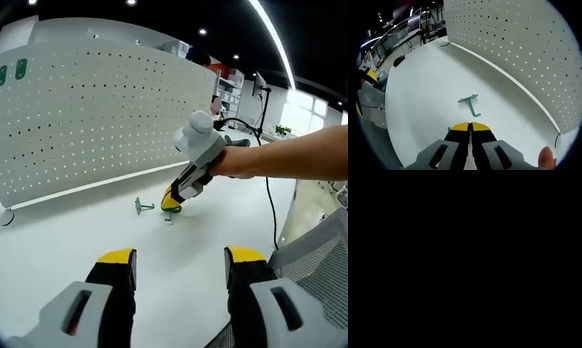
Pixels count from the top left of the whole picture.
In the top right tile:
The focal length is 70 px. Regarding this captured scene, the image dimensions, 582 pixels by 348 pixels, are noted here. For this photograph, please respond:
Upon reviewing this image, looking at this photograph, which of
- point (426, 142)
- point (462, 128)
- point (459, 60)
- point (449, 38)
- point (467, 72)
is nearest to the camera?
point (462, 128)

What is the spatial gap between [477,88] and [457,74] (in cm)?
7.1

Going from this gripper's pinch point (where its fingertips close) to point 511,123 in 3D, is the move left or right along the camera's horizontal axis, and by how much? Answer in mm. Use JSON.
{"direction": "right", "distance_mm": 77}

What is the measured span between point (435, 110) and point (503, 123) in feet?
0.492

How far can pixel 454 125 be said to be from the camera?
0.430ft

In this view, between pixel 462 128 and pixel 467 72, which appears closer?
pixel 462 128

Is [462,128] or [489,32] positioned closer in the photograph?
[462,128]

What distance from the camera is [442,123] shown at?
0.131 metres

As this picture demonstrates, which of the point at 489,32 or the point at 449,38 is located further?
the point at 449,38

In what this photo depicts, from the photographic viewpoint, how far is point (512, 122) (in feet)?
0.426

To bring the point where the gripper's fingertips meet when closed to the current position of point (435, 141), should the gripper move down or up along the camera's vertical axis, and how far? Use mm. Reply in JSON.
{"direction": "down", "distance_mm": 51}

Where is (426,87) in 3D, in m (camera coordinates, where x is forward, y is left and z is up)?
(0.183, 0.123, 0.000)

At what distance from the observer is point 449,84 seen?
188mm

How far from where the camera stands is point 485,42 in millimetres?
191

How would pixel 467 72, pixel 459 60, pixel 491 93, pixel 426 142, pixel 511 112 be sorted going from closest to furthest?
1. pixel 426 142
2. pixel 511 112
3. pixel 491 93
4. pixel 467 72
5. pixel 459 60

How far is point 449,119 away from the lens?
137 mm

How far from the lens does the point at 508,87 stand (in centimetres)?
18.3

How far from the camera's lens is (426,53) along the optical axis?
30.6cm

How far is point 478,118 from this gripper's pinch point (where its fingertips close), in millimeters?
15

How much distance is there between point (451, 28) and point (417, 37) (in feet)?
12.472

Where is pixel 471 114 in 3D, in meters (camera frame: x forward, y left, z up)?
(0.144, -0.001, -0.055)

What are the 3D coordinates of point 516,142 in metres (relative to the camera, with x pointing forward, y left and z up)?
(0.102, -0.098, -0.114)

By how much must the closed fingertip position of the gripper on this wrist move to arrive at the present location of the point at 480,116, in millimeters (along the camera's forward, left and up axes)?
(14, -9, -3)

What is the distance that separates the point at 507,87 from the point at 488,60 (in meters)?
0.118

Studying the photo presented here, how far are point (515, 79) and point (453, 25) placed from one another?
1.087ft

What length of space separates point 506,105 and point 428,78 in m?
0.225

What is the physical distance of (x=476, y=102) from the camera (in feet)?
0.524
